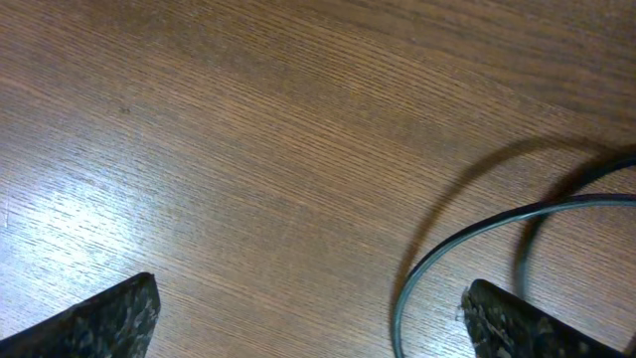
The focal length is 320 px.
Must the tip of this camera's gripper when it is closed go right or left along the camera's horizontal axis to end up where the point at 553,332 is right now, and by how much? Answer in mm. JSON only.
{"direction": "right", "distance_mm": 49}

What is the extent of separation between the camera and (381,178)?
18.7 centimetres

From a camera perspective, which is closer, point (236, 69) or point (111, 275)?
point (236, 69)

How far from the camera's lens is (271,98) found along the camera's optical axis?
187mm

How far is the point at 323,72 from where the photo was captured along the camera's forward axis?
0.598 ft

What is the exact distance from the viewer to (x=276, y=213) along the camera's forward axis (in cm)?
19.5

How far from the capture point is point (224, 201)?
0.648 feet

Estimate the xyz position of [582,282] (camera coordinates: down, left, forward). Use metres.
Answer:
(0.060, -0.152, 0.184)

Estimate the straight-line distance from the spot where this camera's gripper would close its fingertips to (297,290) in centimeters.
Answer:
11.2

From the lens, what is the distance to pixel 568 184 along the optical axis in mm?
178

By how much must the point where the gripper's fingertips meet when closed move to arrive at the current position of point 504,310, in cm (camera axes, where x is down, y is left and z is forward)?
(-0.1, -4.7, -1.6)

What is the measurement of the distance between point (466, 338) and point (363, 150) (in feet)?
0.429

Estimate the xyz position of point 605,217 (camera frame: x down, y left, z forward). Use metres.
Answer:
(0.021, -0.160, 0.178)

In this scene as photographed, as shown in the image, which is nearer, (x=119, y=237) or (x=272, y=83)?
(x=272, y=83)

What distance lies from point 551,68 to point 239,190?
0.186m

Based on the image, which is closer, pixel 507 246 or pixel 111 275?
pixel 507 246

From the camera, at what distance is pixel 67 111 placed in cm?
19.9

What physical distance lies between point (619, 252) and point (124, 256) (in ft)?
0.975

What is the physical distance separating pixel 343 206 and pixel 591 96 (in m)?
0.146

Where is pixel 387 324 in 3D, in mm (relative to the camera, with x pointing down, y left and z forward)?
(89, -42, 198)

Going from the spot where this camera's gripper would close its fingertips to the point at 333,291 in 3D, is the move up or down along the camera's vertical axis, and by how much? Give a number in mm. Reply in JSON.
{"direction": "down", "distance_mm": 35}

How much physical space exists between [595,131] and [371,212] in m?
0.129

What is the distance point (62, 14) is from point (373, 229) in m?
0.226

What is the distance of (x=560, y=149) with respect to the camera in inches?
6.93

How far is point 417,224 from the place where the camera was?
0.618 ft
